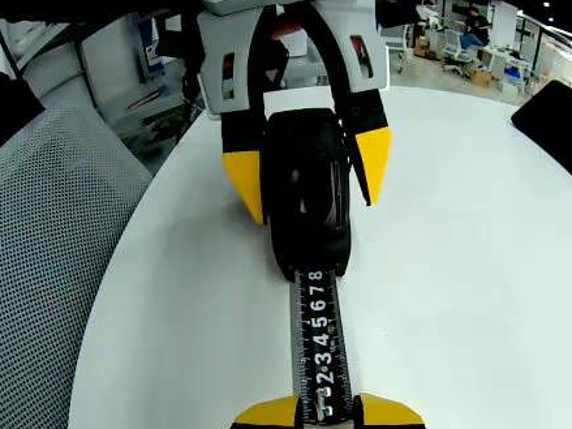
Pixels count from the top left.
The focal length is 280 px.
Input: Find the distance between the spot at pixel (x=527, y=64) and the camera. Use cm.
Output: around 265.0 cm
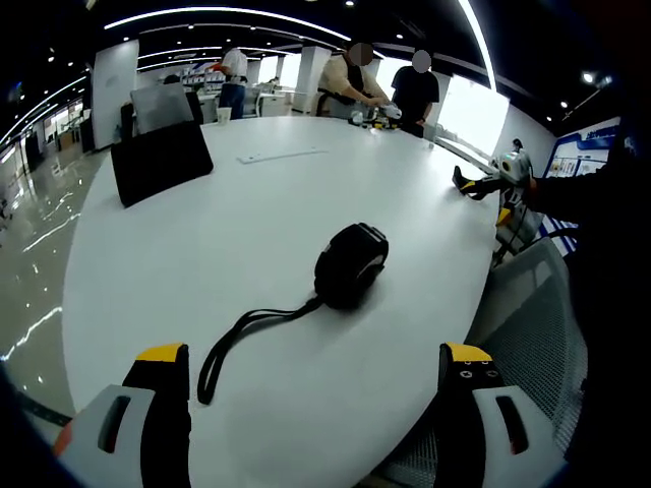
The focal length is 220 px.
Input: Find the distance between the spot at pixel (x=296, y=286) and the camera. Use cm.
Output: around 25.2 cm
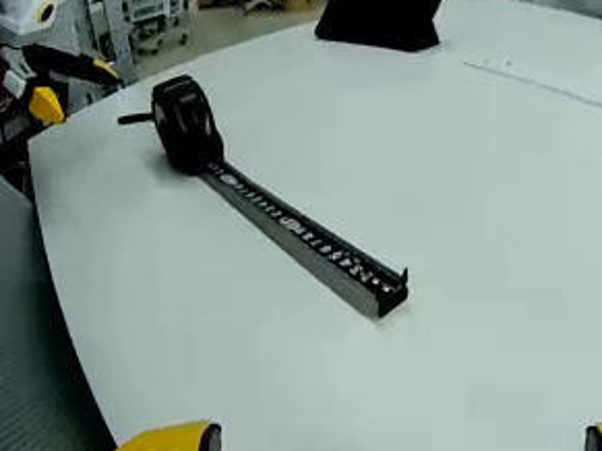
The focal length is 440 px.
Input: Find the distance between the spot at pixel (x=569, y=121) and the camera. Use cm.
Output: around 37.5 cm
